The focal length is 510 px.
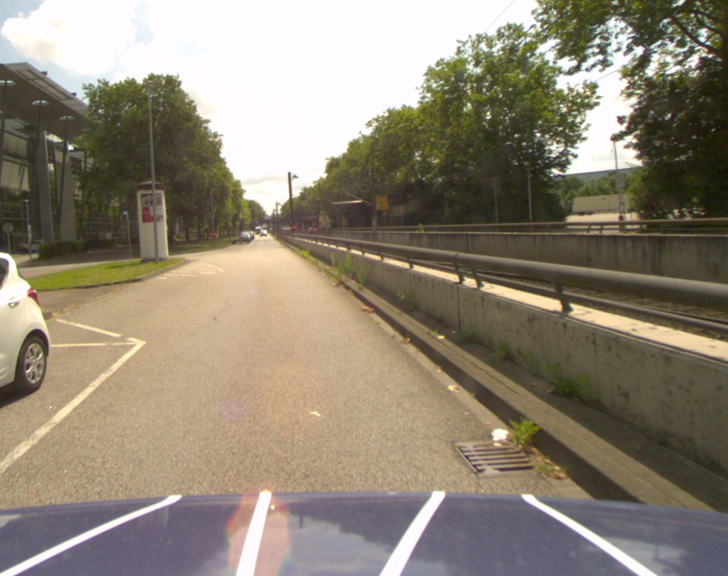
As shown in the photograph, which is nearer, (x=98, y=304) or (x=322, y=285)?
(x=98, y=304)

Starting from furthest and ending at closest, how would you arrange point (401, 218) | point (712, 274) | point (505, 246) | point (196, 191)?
point (401, 218) > point (196, 191) > point (505, 246) > point (712, 274)

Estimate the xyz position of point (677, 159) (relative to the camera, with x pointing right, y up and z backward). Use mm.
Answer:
(15177, 6597, -28711)

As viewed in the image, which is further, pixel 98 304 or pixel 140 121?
pixel 140 121

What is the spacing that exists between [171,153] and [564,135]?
35238 millimetres

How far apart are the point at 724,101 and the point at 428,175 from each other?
47.7 meters

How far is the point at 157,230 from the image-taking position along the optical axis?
2250 cm

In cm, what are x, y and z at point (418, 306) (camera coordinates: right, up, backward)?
(74, -25, -825)

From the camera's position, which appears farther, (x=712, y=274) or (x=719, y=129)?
(x=719, y=129)

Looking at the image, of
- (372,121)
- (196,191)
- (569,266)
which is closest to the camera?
(569,266)

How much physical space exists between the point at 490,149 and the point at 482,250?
65.5 feet

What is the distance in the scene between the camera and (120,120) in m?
44.3

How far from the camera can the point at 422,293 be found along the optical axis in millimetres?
7957

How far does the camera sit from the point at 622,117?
101ft

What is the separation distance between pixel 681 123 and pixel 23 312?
28.4 m

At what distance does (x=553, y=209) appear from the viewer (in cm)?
4359

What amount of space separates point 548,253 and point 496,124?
107 ft

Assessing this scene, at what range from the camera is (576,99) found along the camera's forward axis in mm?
43448

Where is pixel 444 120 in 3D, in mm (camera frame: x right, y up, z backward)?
(7925, 17677, -55055)

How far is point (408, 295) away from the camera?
8.59 meters

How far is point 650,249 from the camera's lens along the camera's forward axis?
15.6 m

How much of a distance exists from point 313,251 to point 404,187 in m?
50.9

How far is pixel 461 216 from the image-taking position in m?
60.3
